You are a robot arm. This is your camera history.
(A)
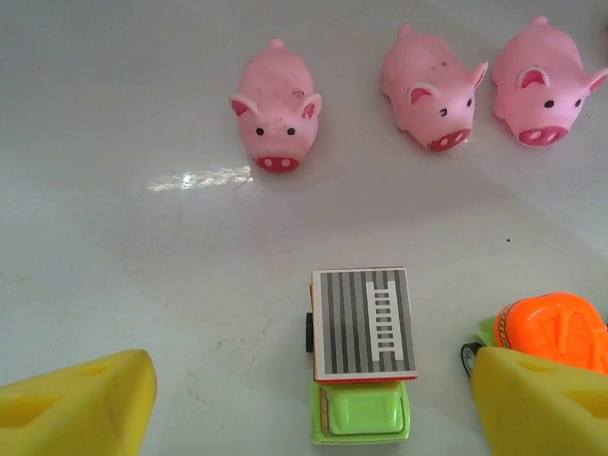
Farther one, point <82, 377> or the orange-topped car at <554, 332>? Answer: orange-topped car at <554, 332>
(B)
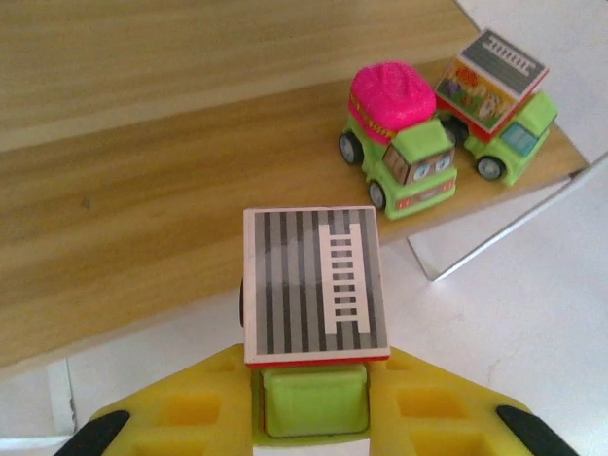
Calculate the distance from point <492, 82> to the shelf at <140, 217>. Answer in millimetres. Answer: 133
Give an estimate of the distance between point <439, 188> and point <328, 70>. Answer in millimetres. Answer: 81
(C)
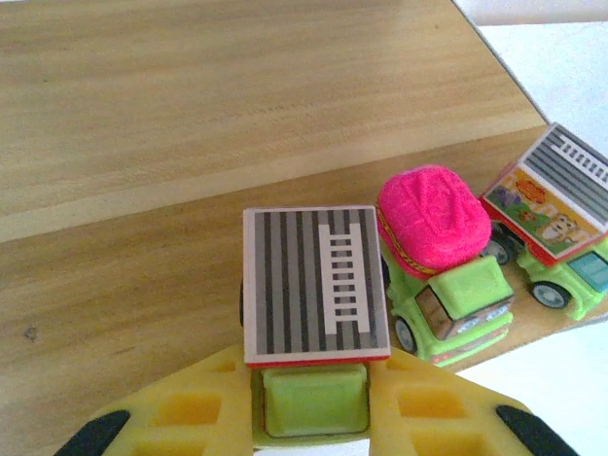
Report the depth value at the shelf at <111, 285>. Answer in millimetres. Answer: 114
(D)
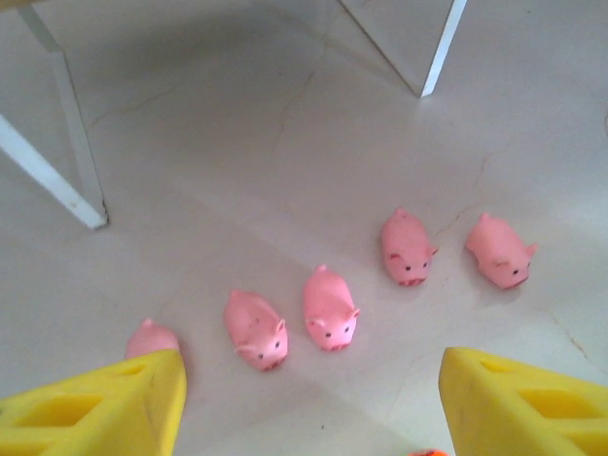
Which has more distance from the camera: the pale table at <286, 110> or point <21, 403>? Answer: pale table at <286, 110>
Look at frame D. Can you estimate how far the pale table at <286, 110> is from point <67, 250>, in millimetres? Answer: 200
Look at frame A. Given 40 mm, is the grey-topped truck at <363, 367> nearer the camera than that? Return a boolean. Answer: false
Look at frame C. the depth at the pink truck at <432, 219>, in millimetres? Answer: 97
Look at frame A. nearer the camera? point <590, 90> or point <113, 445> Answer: point <113, 445>
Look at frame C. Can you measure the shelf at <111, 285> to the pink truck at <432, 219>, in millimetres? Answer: 94
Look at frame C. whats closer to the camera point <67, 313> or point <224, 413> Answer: point <224, 413>
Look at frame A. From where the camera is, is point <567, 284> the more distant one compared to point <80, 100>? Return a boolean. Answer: false
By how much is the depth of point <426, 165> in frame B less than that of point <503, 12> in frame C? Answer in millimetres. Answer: 336
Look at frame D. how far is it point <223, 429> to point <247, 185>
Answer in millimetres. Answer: 165
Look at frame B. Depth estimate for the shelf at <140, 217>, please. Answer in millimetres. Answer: 135
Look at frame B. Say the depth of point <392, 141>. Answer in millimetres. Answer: 128
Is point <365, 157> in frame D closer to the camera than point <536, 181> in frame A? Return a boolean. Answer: false
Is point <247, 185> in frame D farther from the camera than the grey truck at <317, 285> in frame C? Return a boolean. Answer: true
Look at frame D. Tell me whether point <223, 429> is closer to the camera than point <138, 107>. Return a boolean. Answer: true
